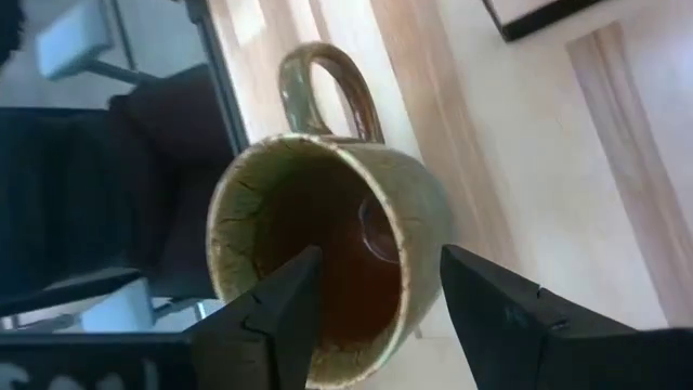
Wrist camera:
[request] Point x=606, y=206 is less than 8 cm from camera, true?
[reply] no
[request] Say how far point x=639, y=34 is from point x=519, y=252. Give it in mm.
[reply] Close to 121 mm.
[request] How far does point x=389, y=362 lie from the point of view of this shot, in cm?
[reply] The camera is 25.4 cm from point x=389, y=362.
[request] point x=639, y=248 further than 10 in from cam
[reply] no
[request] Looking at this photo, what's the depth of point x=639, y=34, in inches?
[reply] Approximately 6.4 in.
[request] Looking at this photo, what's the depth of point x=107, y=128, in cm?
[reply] Its depth is about 62.2 cm.
